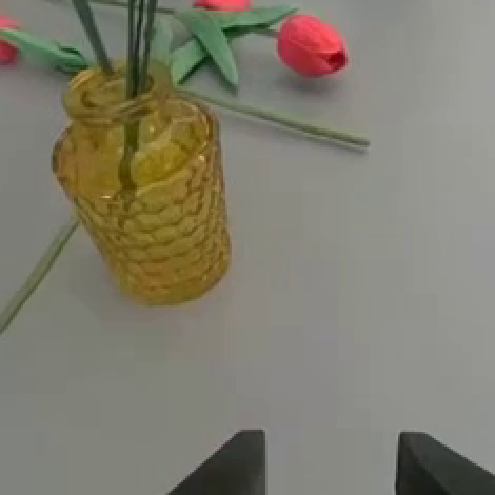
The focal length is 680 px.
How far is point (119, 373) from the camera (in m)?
0.30
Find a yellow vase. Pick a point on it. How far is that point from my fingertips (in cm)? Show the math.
Where the fingertips would meet: at (338, 454), depth ≈ 10.9 cm
Yellow vase: at (135, 148), depth ≈ 27.2 cm
Forward = object depth - fingertip depth = 27.2 - 10.9 = 16.3 cm
Right of the fingertips ≈ -6.5 cm
Down from the fingertips ≈ -9.5 cm
Straight-line distance = √(forward² + right² + down²) = √(16.3² + (-6.5)² + (-9.5)²) = 20.0 cm
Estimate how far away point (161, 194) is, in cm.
27.5
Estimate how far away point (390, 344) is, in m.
0.29
